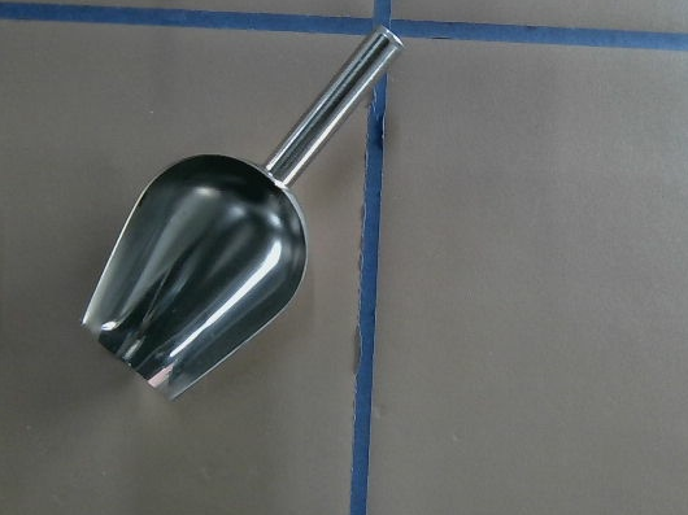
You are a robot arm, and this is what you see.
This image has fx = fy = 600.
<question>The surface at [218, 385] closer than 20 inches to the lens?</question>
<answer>yes</answer>
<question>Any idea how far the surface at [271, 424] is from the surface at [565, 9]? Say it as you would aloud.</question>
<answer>twelve inches</answer>
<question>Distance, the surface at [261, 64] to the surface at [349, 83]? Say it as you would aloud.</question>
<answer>three inches</answer>
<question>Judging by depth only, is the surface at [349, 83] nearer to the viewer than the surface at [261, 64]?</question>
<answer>yes</answer>
